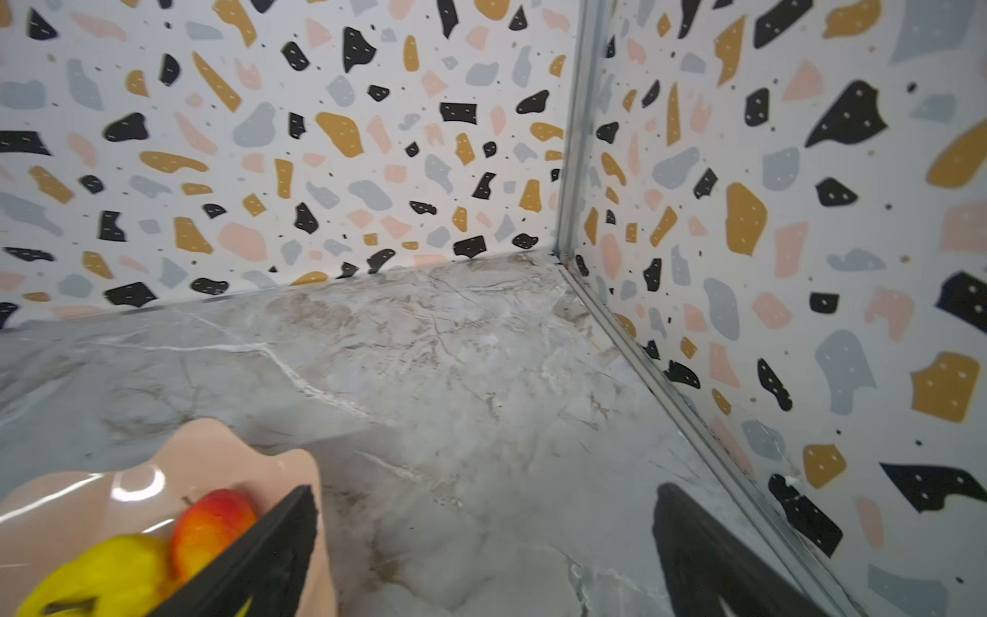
Relative to where the jaws point in the wrist view, the mango @ 210,520 is 12cm down.
Aiming the tool tip at the yellow fruit @ 107,571 without moving forward requires 20cm left and 12cm down.
The arm's lateral step to align the jaws with the mango @ 210,520 is 17cm left.
Depth-wise, along the approach, the yellow fruit @ 107,571 lies in front of the fingers by 5cm.
The fingertips would draw even with the mango @ 210,520 after a forward move of 7cm.
